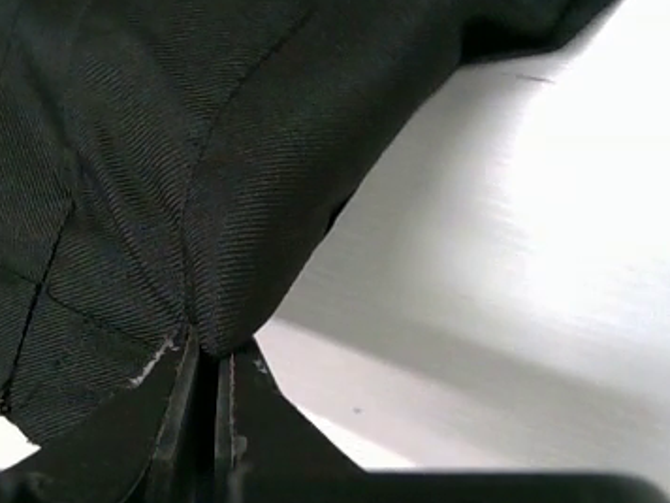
Of point 140,210 and point 134,486, which has the smaller depth?
Answer:
point 134,486
how far away is point 42,142 from point 87,272
I need it in m.
Answer:
0.046 m
What's the additional depth of point 42,142 compared with point 588,134? I need it in m.
Answer:
0.029 m
What's the z-distance of point 373,366 from the camera? I need it in m.
Answer:
0.240 m
how far away is point 87,272 from the camera in this shot
I need it in m.
Answer:
0.204 m
how far away is point 537,200 from the camera in this shot
I need it in m.
Answer:
0.200 m
